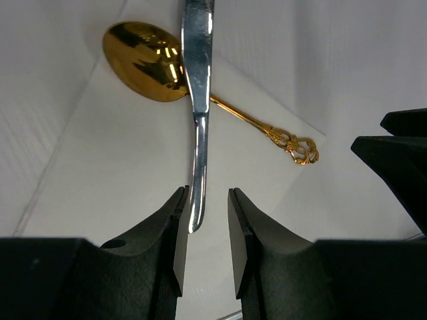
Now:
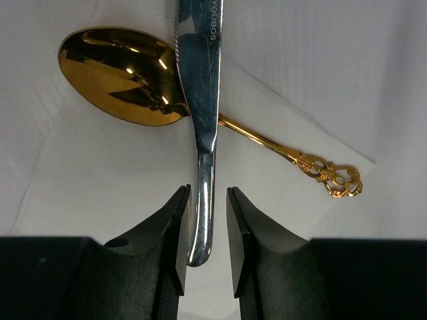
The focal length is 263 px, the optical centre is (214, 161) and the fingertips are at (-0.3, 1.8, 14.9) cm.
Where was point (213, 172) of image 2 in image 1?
[206, 143]
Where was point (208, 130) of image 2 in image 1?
[203, 105]
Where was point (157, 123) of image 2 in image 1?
[164, 99]
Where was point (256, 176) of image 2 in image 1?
[239, 148]
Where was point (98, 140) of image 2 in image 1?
[115, 115]
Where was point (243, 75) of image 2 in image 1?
[227, 64]
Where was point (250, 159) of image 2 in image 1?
[234, 133]
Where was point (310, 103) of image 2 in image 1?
[275, 87]
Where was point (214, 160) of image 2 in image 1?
[207, 131]
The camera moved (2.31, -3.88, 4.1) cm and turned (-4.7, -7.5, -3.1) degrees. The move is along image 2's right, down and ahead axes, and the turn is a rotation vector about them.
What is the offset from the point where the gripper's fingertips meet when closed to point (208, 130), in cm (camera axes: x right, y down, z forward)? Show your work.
Same point in image 1: (203, 105)
Lens distortion: small
Without the rotation = (203, 105) rotated by (4.7, 7.5, 3.1) degrees = (241, 82)
Parallax in y = 82 - 130 = -48 px
Pixels from centre = 82 - 161 = -79 px
Depth = (focal length × move down - pixels from centre × move ahead) / parallax = (263 × (-3.88) - (-79) × 4.1) / (-48) = (-1020.44 - (-323.9)) / (-48) = -696.54 / (-48) = 14.5 cm
Right of the camera = (x - centre x) × depth / focal length = (208 - 214) × 14.5 / 263 = -0.3 cm
Down from the camera = (y - centre y) × depth / focal length = (130 - 161) × 14.5 / 263 = -1.7 cm
From the fingertips = (right, down, depth) - fingertips = (-0.3, -1.7, 14.5) - (-0.3, 1.8, 14.9) = (0.0, -3.5, -0.4) cm
Between the fingers? no
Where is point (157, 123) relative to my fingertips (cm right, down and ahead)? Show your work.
Same point in image 1: (164, 99)
Lens distortion: small
Without the rotation = (164, 99) rotated by (4.7, 7.5, 3.1) degrees = (202, 75)
Parallax in y = 75 - 123 = -48 px
Pixels from centre = 75 - 161 = -86 px
Depth = (focal length × move down - pixels from centre × move ahead) / parallax = (263 × (-3.88) - (-86) × 4.1) / (-48) = (-1020.44 - (-352.6)) / (-48) = -667.84 / (-48) = 13.9 cm
Right of the camera = (x - centre x) × depth / focal length = (157 - 214) × 13.9 / 263 = -3.0 cm
Down from the camera = (y - centre y) × depth / focal length = (123 - 161) × 13.9 / 263 = -2.0 cm
From the fingertips = (right, down, depth) - fingertips = (-3.0, -2.0, 13.9) - (-0.3, 1.8, 14.9) = (-2.7, -3.8, -1.0) cm
Between the fingers? no
